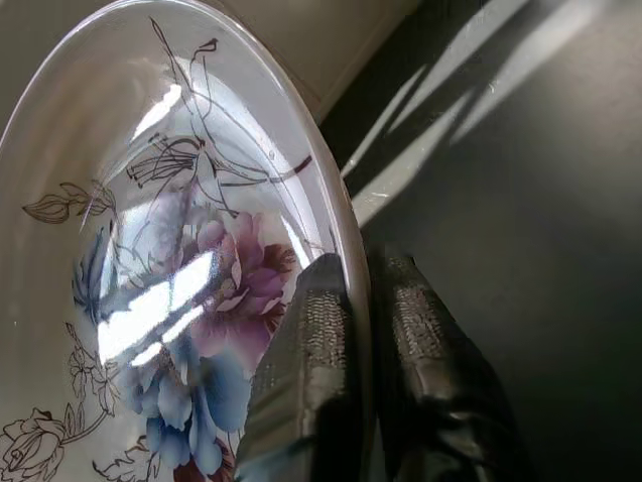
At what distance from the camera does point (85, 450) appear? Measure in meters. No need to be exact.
0.16 meters
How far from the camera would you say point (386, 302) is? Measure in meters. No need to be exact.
0.07 meters
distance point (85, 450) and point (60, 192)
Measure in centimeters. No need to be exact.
11 centimeters
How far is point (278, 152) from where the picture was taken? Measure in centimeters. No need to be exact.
11 centimeters
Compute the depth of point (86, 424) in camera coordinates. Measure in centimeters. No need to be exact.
17 centimeters
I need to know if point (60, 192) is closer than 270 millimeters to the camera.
yes
